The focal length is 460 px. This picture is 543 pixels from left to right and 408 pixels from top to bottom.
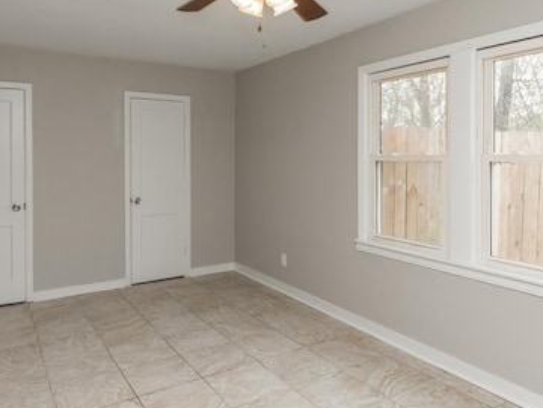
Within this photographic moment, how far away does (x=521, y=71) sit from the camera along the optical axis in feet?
8.53

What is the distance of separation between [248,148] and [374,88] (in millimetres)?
2073

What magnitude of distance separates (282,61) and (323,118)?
36.9 inches

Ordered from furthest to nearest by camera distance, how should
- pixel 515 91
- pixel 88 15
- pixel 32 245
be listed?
pixel 32 245, pixel 88 15, pixel 515 91

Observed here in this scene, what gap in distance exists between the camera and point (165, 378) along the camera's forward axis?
3095mm

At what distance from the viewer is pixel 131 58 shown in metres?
4.78

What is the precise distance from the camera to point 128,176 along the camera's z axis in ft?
16.5

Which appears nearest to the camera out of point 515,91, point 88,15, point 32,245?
point 515,91

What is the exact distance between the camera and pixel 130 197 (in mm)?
5073

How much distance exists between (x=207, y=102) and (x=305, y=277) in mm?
2358

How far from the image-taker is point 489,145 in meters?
2.78

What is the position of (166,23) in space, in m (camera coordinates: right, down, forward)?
(-0.82, -1.41, 3.52)

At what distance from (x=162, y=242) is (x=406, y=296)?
2944mm

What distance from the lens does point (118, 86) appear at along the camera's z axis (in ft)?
15.9

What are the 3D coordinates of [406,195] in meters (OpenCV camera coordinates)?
(1.01, -0.07, 3.44)

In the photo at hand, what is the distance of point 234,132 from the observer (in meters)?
5.59

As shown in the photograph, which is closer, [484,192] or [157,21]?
[484,192]

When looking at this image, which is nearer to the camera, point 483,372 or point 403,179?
point 483,372

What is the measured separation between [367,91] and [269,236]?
2.04m

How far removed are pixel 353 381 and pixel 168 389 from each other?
114cm

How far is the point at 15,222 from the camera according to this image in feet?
14.9

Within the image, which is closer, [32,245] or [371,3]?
[371,3]

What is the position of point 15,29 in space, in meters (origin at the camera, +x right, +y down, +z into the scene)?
(-2.09, -1.43, 3.73)
